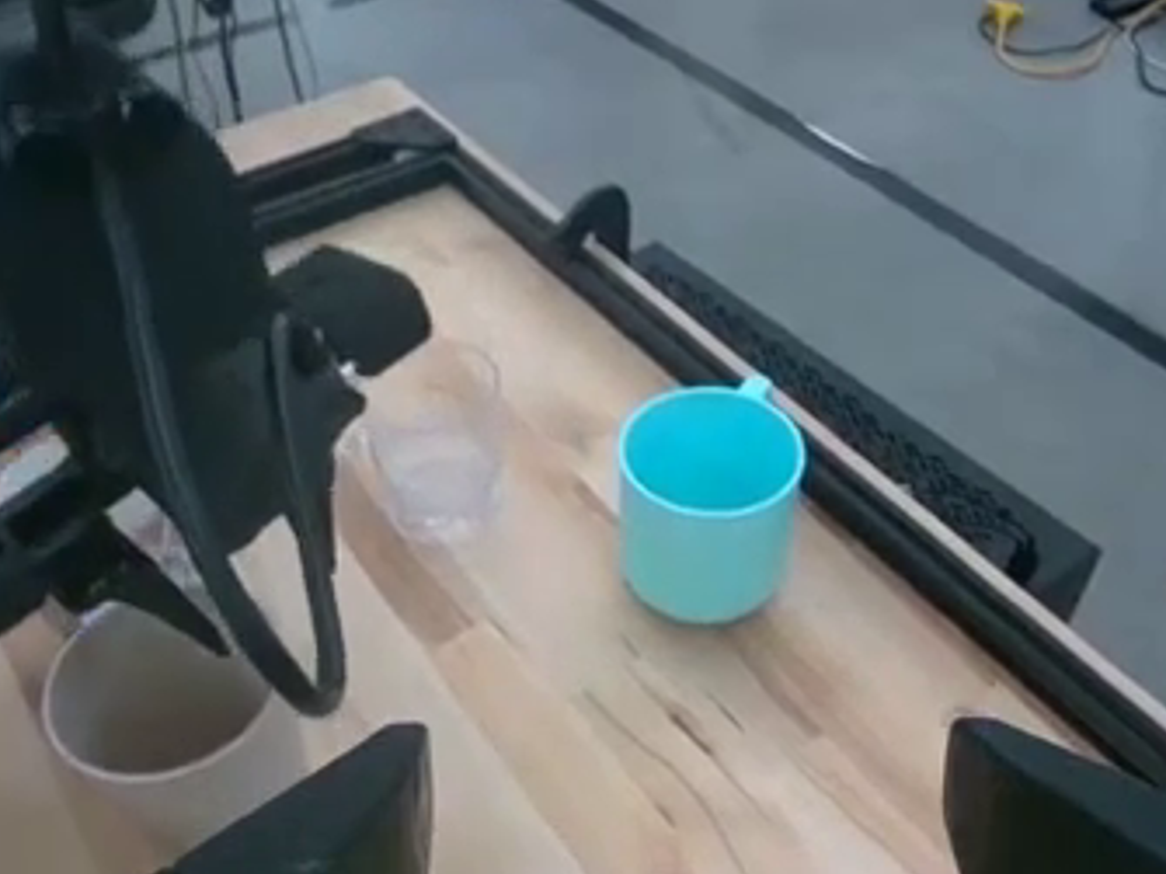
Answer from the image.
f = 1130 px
Prompt: Tapping the blue mug at x=711, y=457 on its left side as the camera sees it: will that move the blue mug at x=711, y=457 away from the white mug at x=172, y=729?
Response: yes

Prompt: Viewed upside down, would the white mug at x=172, y=729 look lower in the photo than the blue mug at x=711, y=457?
Response: no

Prompt: Along the camera's left-right direction, which way would the white mug at x=172, y=729 have to move to get closer to the blue mug at x=711, y=457: right or left?
Response: right

Prompt: Measuring distance in pixels from the image's bottom edge, which of the blue mug at x=711, y=457 or the white mug at x=172, y=729 is closer?
Response: the white mug

